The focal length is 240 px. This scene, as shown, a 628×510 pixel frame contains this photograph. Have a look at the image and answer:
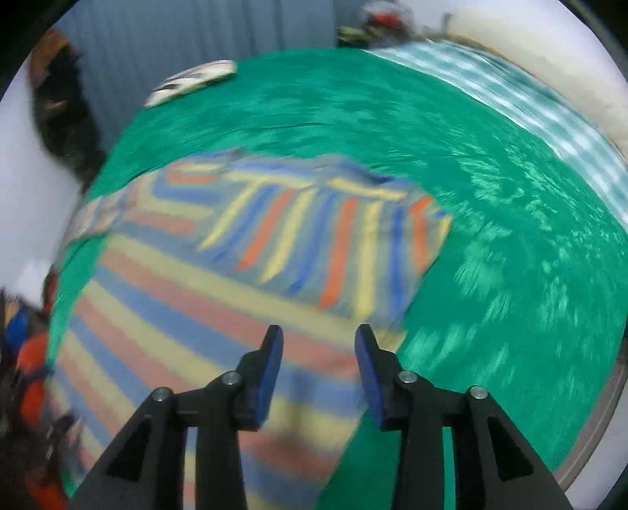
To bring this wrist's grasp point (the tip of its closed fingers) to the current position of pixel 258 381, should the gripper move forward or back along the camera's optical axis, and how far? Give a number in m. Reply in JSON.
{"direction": "back", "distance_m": 0.050}

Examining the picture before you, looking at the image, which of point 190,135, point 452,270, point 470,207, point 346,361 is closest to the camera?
point 346,361

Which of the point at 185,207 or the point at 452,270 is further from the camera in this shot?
the point at 185,207

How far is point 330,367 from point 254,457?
0.289 ft

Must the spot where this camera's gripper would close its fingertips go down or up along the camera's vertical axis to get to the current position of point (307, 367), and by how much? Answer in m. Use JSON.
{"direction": "down", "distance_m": 0.034}

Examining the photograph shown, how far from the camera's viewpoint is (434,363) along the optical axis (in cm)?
15.4

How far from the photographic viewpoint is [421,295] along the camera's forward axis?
0.615 ft

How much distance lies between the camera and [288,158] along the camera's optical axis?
30.2cm

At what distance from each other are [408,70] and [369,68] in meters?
0.188

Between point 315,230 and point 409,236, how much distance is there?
3.60 inches

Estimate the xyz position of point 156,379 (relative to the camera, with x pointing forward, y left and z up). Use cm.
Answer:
(16.0, 14.0, -9.6)

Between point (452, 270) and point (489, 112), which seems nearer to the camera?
point (452, 270)

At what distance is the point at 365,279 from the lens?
0.654 ft

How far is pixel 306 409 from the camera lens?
145 mm

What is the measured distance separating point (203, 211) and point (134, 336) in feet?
0.538

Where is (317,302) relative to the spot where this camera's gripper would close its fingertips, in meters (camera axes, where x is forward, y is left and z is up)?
(0.063, 0.001, 0.009)

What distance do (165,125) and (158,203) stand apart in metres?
0.393

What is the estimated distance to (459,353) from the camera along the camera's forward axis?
6.11 inches

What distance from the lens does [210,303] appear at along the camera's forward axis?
0.201 meters

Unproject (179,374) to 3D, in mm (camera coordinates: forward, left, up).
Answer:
(164, 114, -88)

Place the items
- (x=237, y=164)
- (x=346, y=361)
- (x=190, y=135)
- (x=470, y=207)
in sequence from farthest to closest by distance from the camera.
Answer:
(x=190, y=135), (x=237, y=164), (x=470, y=207), (x=346, y=361)

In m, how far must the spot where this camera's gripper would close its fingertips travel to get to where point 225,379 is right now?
0.063

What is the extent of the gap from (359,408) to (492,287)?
16.2cm

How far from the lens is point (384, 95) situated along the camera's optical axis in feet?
1.488

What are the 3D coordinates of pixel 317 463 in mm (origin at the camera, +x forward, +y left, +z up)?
(124, 0, -132)

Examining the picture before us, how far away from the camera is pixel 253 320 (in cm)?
19.0
